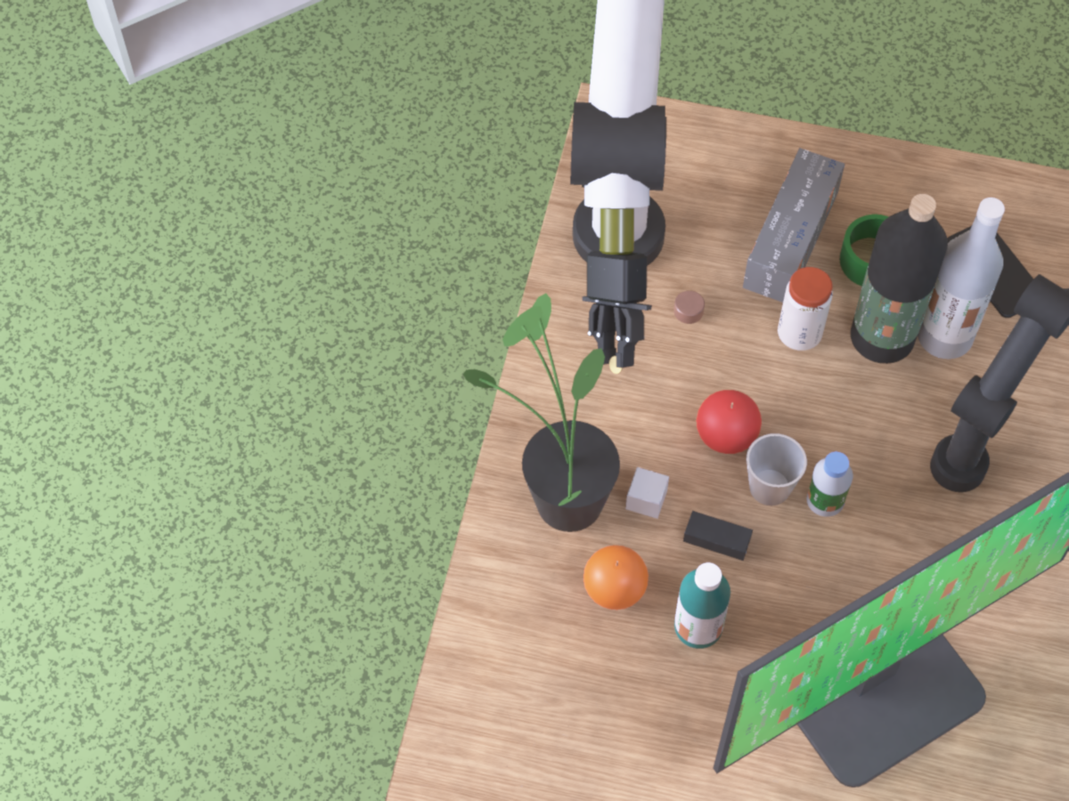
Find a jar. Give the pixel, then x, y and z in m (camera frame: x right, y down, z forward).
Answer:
[805, 308], at (0.352, -0.120, 2.460)

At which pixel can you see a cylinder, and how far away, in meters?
(689, 307), 2.559 meters

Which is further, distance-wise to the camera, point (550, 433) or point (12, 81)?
point (12, 81)

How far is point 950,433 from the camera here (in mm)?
2492

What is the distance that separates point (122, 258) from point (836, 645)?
1868mm

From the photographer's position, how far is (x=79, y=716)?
118.99 inches

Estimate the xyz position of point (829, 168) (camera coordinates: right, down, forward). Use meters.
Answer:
(0.407, -0.320, 2.610)

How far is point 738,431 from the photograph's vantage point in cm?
241.9

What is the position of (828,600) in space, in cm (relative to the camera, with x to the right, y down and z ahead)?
(36.9, 25.1, 237.8)

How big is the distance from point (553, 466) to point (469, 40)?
155.6cm

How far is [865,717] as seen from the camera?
2293 mm

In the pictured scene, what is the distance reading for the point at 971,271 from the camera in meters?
2.372

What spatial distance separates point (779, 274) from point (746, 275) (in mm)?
52

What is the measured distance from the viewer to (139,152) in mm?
3556

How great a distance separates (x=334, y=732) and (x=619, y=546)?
2.807 ft

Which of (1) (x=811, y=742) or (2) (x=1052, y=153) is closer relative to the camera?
(1) (x=811, y=742)

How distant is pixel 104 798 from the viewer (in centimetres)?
295.7

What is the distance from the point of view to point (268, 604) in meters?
3.114

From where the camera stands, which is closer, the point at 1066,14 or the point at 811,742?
the point at 811,742
